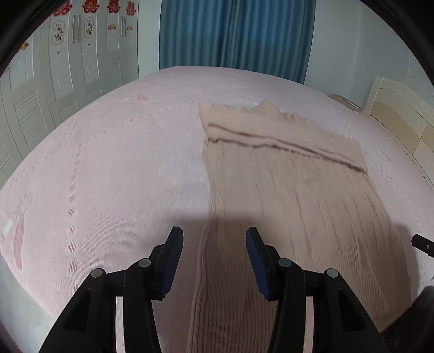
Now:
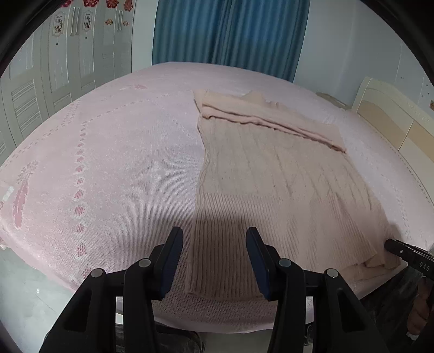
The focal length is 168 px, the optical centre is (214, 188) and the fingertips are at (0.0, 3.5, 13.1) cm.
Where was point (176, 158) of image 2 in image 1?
[176, 203]
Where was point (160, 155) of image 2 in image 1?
[157, 198]
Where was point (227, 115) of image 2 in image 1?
[237, 136]
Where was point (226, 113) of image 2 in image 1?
[237, 134]
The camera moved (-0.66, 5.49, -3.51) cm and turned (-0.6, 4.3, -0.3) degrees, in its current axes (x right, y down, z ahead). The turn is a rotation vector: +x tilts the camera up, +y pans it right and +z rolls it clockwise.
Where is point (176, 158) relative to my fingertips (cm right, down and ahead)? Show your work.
Match in image 1: (176, 203)
Lens distortion: small
Corrected for the turn = (176, 203) rotated by (0.6, -4.3, 0.3) degrees = (162, 201)
Shift in y = 201 - 158 = 43 px
Pixels from centre = 201 - 188 = 13 px
Depth = (focal length * move down - pixels from centre * move ahead) / shift = (168 * 5.49 - 13 * (-3.51)) / 43 = (922.32 - (-45.63)) / 43 = 967.95 / 43 = 22.5 cm
Right of the camera = (x - centre x) * depth / focal length = (176 - 214) * 22.5 / 168 = -5.1 cm
Down from the camera = (y - centre y) * depth / focal length = (158 - 188) * 22.5 / 168 = -4.0 cm
Offset = (right, down, depth) - fingertips = (-5.1, -4.0, 22.5) - (0.0, 3.5, 13.1) = (-5.1, -7.5, 9.4) cm
Between the fingers? no
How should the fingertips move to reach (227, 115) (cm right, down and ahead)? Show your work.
Match in image 1: (237, 136)
Lens distortion: too large to triangulate
Depth by eye ≈ 31.4 cm
Right of the camera ≈ 2.5 cm
Down from the camera ≈ -14.8 cm
Offset = (right, down, depth) - fingertips = (2.5, -14.8, 31.4) - (0.0, 3.5, 13.1) = (2.5, -18.3, 18.3) cm
Between the fingers? no
